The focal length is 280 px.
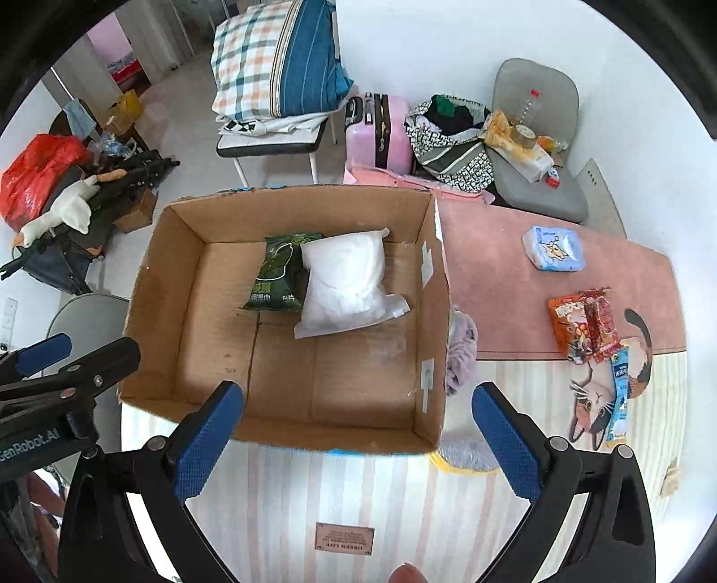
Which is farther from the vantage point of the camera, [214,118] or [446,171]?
[214,118]

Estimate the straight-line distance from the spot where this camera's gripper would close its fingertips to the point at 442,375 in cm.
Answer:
11.4

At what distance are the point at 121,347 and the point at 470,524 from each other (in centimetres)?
41.1

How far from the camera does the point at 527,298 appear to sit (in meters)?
0.343

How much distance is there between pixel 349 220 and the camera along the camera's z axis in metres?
0.326

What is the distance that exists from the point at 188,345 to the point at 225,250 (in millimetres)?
148

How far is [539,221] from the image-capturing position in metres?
0.381

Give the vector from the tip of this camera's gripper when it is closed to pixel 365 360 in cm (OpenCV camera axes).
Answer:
(1.0, 3.0, 19.3)

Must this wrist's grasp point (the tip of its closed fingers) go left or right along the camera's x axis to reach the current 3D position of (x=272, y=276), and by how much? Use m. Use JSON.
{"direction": "left", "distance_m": 0.095}

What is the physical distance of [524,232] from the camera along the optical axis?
37.5cm

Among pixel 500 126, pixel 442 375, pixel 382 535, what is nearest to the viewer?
pixel 442 375

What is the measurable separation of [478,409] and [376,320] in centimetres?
20.4

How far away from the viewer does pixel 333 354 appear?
0.326 meters

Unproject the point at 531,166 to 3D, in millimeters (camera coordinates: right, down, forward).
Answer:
(588, -461, 706)

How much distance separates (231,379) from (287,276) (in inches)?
5.92

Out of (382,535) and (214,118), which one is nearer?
(382,535)

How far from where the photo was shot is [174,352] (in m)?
0.317

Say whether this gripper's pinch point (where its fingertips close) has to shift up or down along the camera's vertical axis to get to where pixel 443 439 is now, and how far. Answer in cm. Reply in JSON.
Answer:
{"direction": "down", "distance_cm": 12.8}

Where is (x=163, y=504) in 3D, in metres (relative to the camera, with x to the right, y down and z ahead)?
(-0.048, 0.050, 0.042)

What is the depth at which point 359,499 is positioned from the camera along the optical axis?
0.277 meters

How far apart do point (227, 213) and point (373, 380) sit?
0.274 meters

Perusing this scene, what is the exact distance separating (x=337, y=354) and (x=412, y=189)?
20.6cm

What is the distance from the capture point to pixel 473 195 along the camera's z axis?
837 millimetres

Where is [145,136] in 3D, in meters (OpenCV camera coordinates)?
(-1.962, -1.562, 1.647)

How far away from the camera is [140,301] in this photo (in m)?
0.256

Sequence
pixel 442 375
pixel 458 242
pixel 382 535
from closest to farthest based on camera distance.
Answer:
1. pixel 442 375
2. pixel 382 535
3. pixel 458 242

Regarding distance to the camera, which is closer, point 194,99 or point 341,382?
point 341,382
